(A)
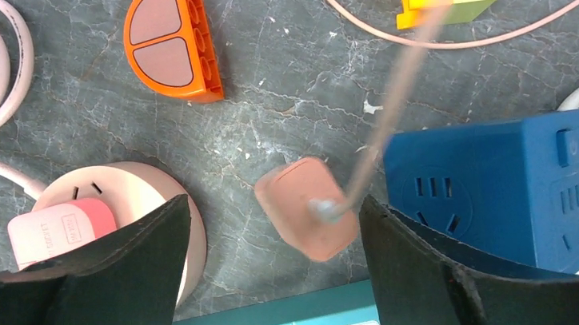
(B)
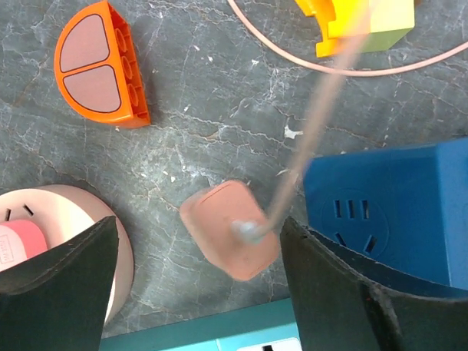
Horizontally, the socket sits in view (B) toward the left.
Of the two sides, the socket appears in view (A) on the left.
